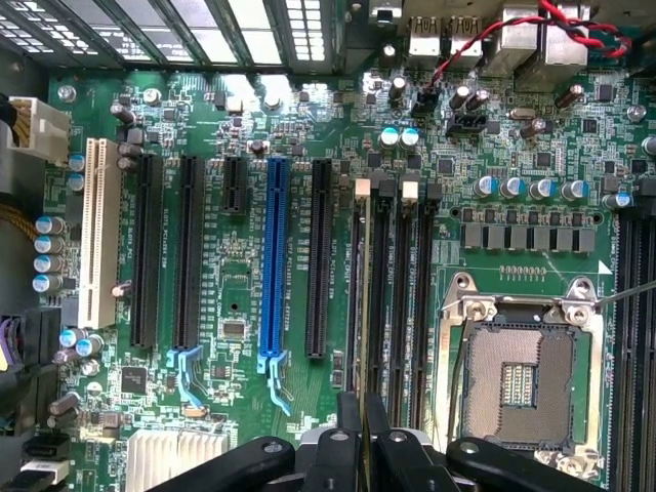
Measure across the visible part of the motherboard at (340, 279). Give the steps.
Physical size: about 27.3 cm
Opposite edges: (35, 282), (617, 277)
Size in the image = sqrt((617 - 35)^2 + (282 - 277)^2) = 582 px
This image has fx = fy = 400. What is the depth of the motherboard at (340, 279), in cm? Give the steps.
Depth = focal length * physical size / size in the image = 400 * 27.3 / 582 = 18.8 cm
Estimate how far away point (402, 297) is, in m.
0.19
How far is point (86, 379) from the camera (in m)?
0.19
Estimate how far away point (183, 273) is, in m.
0.19
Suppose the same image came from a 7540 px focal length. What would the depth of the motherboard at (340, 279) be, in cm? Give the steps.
Depth = focal length * physical size / size in the image = 7540 * 27.3 / 582 = 353.7 cm
